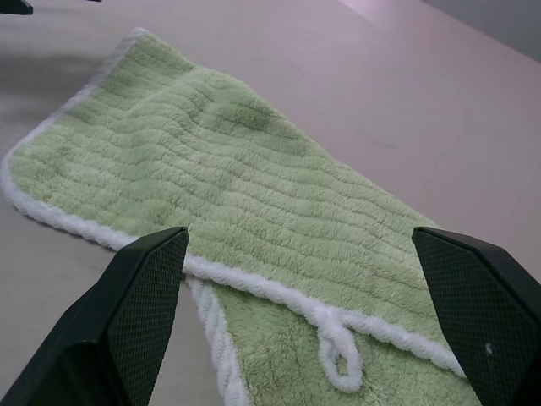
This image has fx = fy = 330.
From the camera's point of view, which is nearer: point (458, 295) or point (398, 326)?
=> Point (458, 295)
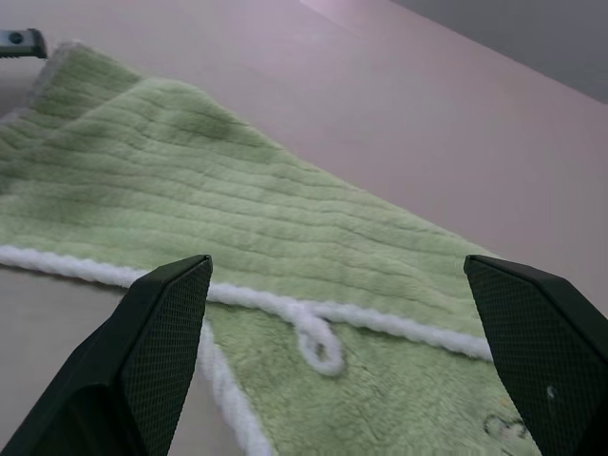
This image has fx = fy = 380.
From the camera's point of view, which is nearer: point (185, 290) or point (167, 253)?
=> Point (185, 290)
